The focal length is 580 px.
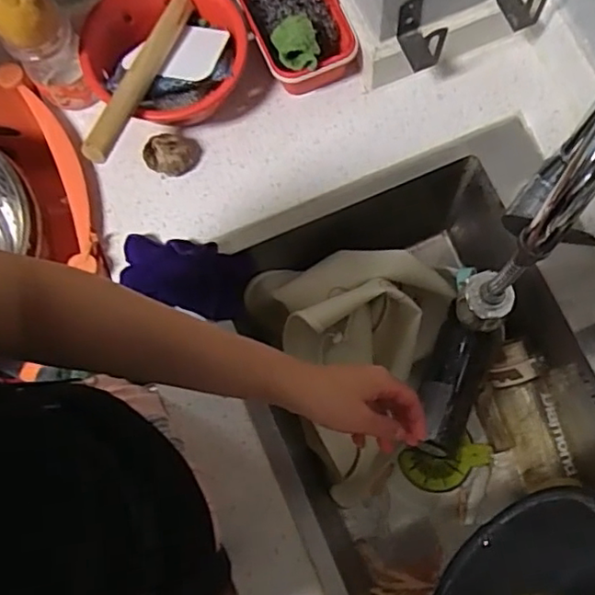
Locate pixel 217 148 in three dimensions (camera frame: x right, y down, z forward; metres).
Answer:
(-0.092, -0.176, 0.723)

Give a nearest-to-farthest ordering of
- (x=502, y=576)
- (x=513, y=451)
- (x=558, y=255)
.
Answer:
1. (x=502, y=576)
2. (x=558, y=255)
3. (x=513, y=451)

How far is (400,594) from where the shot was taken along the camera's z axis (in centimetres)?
75.1

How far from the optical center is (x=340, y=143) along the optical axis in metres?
0.709

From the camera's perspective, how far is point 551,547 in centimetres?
53.3

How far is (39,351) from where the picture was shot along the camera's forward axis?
1.459 ft

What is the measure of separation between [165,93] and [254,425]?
15.07 inches

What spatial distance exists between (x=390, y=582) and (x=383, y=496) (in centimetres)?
11.3

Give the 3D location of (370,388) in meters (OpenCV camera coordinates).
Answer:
(0.061, 0.075, 0.471)

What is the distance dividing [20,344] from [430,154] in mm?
482

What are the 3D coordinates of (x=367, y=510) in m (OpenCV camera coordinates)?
(0.099, 0.300, 0.795)

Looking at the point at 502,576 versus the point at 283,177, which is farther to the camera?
the point at 283,177

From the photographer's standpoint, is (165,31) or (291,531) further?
(165,31)

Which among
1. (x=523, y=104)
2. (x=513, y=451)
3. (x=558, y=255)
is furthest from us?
(x=513, y=451)

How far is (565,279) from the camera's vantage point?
2.129 ft

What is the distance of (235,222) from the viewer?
69.8 centimetres

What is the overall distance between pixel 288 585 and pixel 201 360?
0.288m

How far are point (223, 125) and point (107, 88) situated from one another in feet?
0.422

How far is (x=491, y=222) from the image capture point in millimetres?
809

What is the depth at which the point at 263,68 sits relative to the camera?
74.9 cm

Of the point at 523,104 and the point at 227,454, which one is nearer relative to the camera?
the point at 227,454

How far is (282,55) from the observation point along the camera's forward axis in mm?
669

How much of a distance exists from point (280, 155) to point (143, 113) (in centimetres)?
15.5
